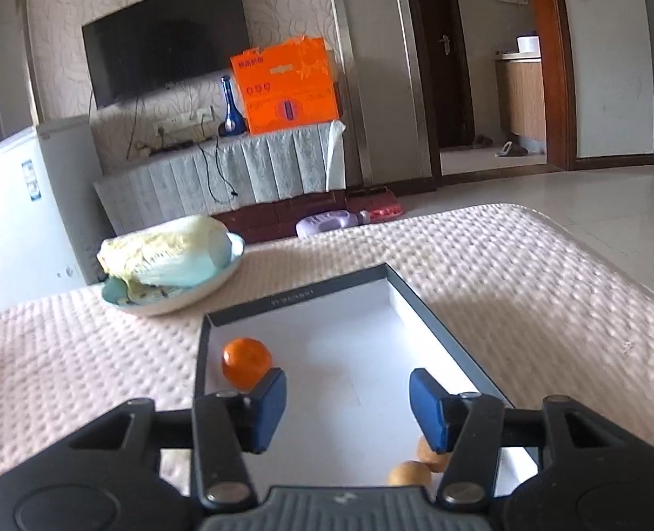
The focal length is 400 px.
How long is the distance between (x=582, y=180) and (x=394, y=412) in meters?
2.488

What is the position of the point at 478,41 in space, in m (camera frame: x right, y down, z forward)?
(1.297, -1.983, 2.942)

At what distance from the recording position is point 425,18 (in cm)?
288.0

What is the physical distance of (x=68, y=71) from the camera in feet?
5.954

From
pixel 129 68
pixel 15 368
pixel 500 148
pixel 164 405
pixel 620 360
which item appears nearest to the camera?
pixel 620 360

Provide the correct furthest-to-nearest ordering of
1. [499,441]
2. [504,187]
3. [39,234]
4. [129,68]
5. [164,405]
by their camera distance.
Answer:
[504,187] > [129,68] > [39,234] > [164,405] > [499,441]

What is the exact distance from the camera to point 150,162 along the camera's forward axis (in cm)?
174.5

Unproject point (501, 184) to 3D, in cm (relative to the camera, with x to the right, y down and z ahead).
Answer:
(105.7, -50.2, 224.9)

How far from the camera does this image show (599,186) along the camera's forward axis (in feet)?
6.549

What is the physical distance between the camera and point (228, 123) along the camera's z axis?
1.892 meters

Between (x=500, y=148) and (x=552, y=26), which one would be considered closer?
(x=552, y=26)

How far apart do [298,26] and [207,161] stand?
2.935ft

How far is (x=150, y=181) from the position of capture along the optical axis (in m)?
1.747

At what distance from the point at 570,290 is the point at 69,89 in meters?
2.583

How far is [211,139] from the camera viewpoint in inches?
75.41

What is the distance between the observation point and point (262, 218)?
1835 millimetres

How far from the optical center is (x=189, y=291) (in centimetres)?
43.1

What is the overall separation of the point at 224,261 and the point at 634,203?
2.205 meters

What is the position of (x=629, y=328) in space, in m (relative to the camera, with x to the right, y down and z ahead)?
(0.256, 0.051, 0.267)

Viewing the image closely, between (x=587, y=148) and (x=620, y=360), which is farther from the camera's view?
(x=587, y=148)

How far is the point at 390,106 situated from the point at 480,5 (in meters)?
1.904

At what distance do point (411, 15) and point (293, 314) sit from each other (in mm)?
2059

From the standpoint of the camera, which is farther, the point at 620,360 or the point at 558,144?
the point at 558,144
